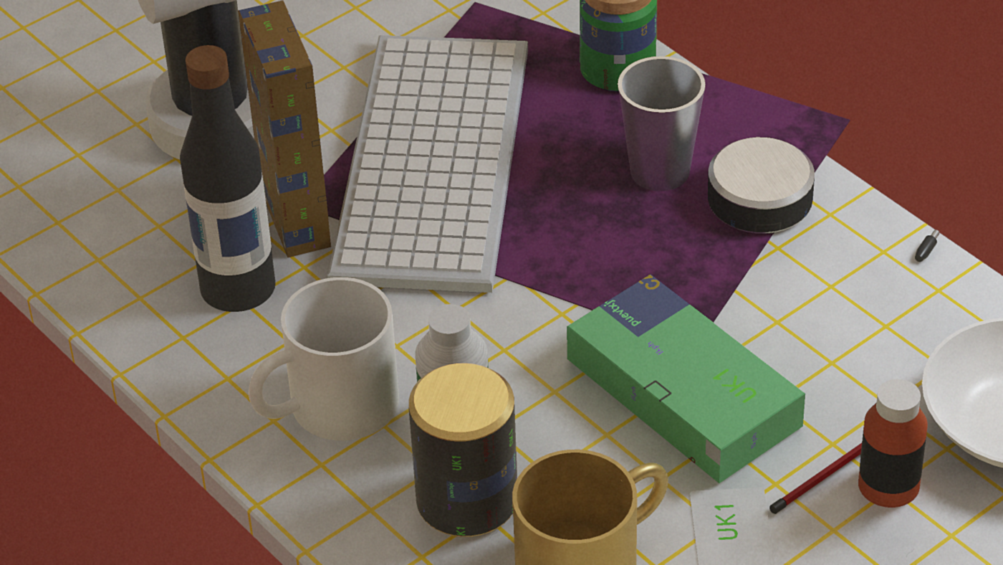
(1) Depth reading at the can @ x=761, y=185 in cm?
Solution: 207 centimeters
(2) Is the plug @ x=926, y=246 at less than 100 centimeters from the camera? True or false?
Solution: false
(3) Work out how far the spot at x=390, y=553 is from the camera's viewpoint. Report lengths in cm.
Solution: 186 centimeters
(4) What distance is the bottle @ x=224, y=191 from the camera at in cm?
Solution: 195 centimeters
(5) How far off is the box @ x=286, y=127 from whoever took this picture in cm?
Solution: 199 centimeters
